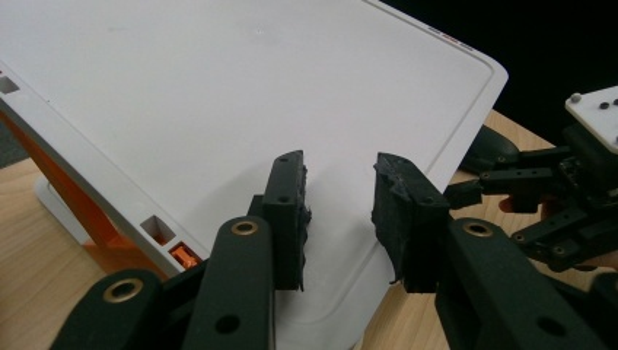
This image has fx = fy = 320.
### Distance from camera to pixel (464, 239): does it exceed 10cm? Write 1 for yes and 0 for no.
0

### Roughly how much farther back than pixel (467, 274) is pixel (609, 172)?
The depth gap between pixel (467, 274) and the farther pixel (609, 172) is 14.1cm.

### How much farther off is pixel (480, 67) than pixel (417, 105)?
In this image, pixel (480, 67) is behind pixel (417, 105) by roughly 4.8cm.

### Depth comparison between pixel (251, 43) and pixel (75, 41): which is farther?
Measured from the camera, the farther of pixel (251, 43) and pixel (75, 41) is pixel (251, 43).

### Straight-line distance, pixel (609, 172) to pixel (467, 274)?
Pixel (467, 274) lies at a distance from pixel (609, 172) of about 21.6cm.

